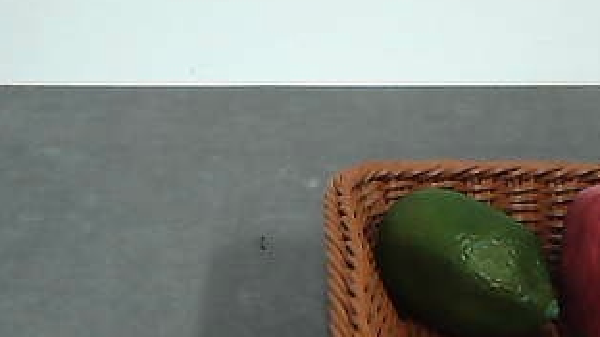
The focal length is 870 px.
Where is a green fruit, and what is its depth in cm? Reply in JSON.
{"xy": [462, 268], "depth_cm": 36.1}
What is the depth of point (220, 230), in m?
0.509
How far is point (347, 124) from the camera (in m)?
0.669
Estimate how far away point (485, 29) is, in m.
0.728
